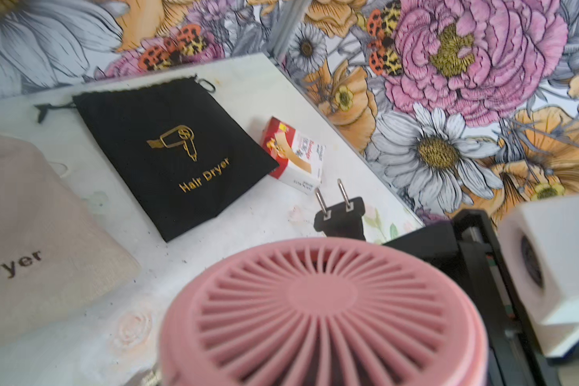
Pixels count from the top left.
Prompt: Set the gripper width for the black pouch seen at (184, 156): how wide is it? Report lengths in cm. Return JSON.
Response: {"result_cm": 19.9}

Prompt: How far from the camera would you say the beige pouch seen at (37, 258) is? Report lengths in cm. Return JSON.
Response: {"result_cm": 24.6}

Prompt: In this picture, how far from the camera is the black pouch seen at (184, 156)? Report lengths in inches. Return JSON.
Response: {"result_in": 17.4}

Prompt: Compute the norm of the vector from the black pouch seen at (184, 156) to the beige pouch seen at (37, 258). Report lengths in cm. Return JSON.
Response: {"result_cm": 22.7}

